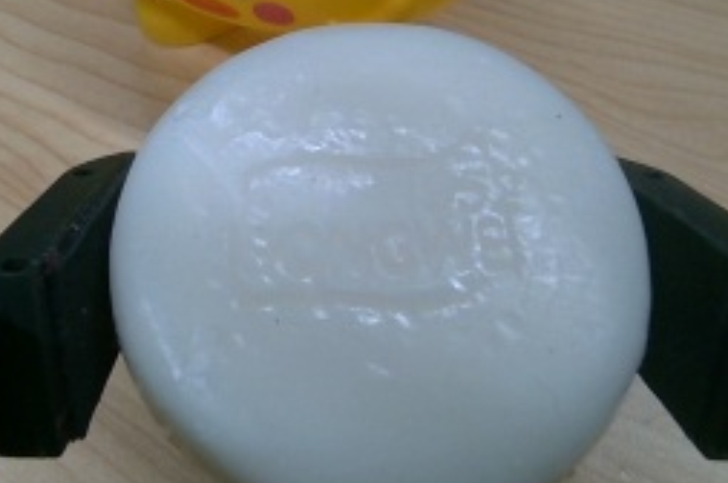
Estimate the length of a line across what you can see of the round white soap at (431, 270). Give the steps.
Real size: about 6.1 cm
Opposite edges: (113, 270), (645, 270)
Size in the image = 645 - 113 = 532 px
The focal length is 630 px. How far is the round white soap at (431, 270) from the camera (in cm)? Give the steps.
Depth = focal length * real size / size in the image = 630 * 6.1 / 532 = 7.2 cm
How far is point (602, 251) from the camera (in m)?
0.07
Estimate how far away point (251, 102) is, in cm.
7.7
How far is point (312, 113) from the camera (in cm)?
7.6
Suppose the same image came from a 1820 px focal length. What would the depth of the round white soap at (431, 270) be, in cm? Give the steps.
Depth = focal length * real size / size in the image = 1820 * 6.1 / 532 = 20.9 cm
